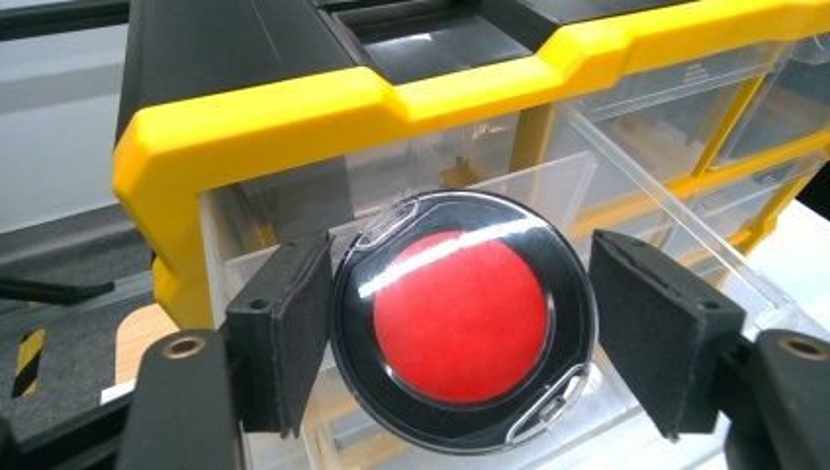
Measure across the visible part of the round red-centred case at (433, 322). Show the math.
Physical size: about 5.1 cm
Edge pixels: (333, 322), (596, 322)
Size in pixels = 596 - 333 = 263 px
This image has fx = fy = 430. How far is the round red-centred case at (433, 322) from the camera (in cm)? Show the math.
Depth = focal length * physical size / size in pixels = 430 * 5.1 / 263 = 8.3 cm
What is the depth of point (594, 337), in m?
0.082
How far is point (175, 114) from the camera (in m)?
0.104
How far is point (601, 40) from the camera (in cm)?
13.5
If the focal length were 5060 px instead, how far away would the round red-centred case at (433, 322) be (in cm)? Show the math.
Depth = focal length * physical size / size in pixels = 5060 * 5.1 / 263 = 98.1 cm
